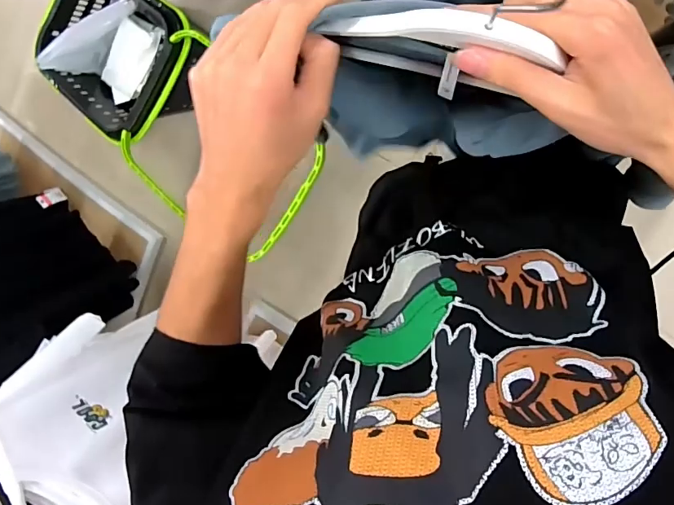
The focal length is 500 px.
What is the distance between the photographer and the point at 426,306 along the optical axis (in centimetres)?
33.9

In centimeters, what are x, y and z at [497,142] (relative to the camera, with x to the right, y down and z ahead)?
(11.7, -7.9, 34.8)

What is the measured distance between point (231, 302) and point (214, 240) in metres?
0.071

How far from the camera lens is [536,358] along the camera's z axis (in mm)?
271

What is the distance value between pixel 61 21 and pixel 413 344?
1.381 m

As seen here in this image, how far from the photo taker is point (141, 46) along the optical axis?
120.3 cm

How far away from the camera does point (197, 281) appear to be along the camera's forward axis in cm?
34.4

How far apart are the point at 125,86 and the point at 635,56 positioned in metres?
1.331

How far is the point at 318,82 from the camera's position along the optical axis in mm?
291

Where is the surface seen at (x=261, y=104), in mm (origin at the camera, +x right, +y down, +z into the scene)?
(-43, -82, 270)

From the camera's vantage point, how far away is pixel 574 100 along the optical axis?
0.236m

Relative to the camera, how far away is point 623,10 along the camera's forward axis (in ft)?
0.684

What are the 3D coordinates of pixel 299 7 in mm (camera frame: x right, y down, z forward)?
(-23, -143, 269)

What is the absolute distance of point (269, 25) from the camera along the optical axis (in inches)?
10.65

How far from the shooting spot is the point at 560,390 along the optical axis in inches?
9.42
